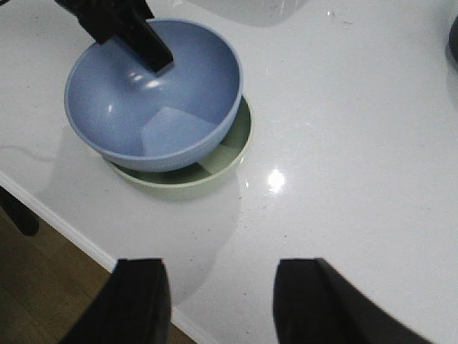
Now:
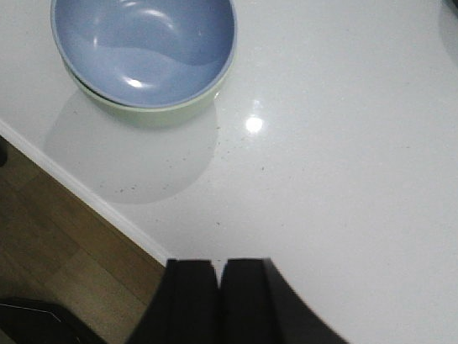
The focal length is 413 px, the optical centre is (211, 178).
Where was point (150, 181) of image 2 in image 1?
[177, 253]
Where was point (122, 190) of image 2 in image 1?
hidden
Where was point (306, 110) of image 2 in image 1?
[324, 177]
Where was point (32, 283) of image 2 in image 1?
out of view
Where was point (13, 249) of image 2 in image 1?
[43, 318]
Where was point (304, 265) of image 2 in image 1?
hidden
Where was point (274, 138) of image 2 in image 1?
[295, 205]
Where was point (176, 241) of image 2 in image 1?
[204, 314]
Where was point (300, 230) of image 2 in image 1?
hidden
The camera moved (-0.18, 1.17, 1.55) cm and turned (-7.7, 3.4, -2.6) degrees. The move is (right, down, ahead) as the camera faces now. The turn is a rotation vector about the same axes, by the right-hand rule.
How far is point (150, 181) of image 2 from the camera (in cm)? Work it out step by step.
Same point in image 1: (177, 253)
Lens distortion: small
Without the rotation = (177, 253) rotated by (7.7, -3.4, 2.6) degrees = (151, 195)
Shift in y = 195 − 181 = 14 px
Pixels from centre = 195 − 178 = 17 px
Depth = (focal length × move down − pixels from centre × move ahead) / shift = (413 × 1.17 − 17 × 1.55) / 14 = (483.21 − 26.35) / 14 = 456.86 / 14 = 32.6 cm
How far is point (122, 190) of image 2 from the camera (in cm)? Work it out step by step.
Same point in image 1: hidden, so can't triangulate
Estimated depth ≈ 32.8 cm
